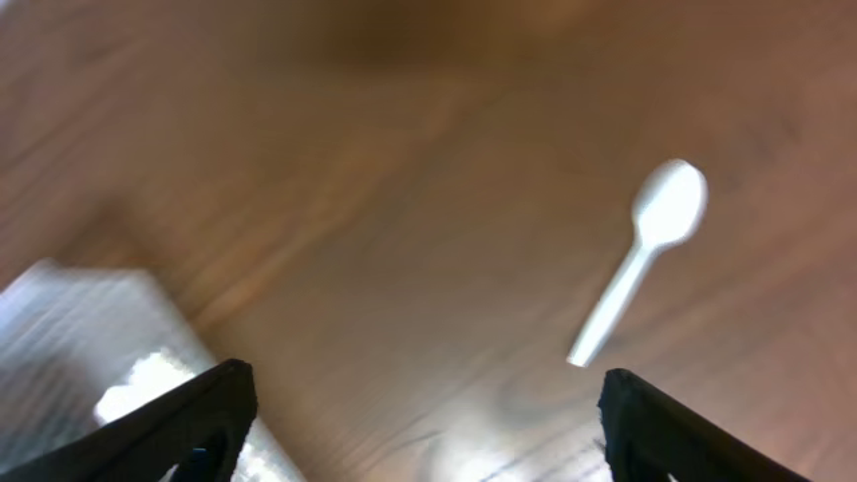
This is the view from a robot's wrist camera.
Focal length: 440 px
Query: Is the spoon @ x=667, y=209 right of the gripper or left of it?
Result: right
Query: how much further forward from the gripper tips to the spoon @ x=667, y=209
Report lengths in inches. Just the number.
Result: 8.9
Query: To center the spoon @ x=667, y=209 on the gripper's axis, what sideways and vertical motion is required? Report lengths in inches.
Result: right 6.9 / down 1.6
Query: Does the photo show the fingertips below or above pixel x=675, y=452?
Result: above
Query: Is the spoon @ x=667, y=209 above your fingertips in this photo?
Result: yes
